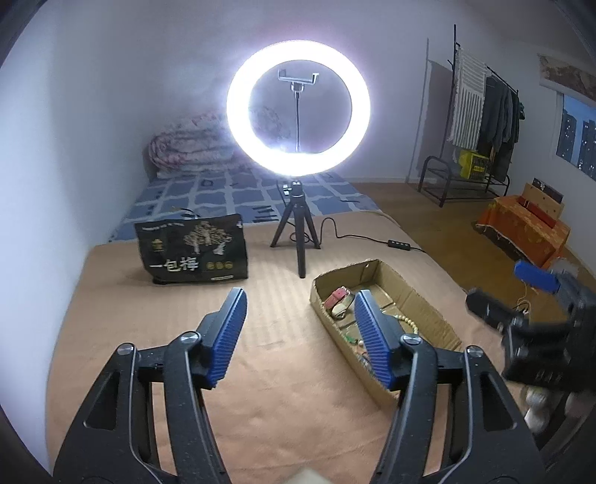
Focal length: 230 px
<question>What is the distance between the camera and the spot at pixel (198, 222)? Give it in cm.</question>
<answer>Roughly 41 cm</answer>
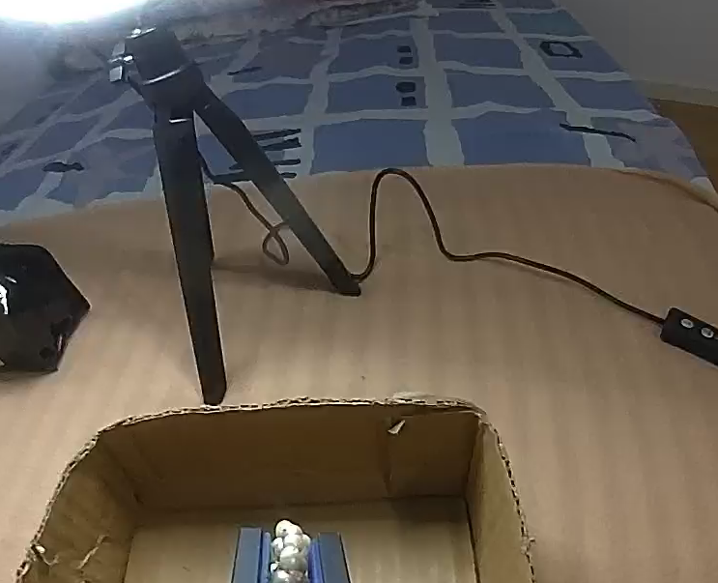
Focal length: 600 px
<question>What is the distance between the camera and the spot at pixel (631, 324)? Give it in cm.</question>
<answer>Roughly 34 cm</answer>
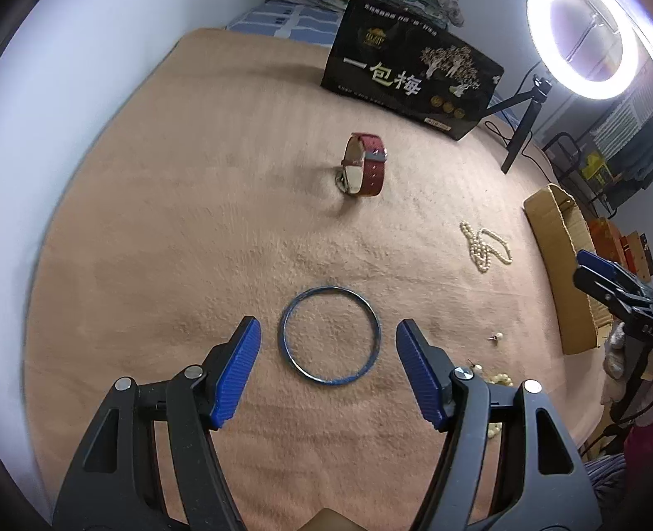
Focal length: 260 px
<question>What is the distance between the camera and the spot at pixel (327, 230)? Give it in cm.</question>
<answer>Roughly 20 cm</answer>
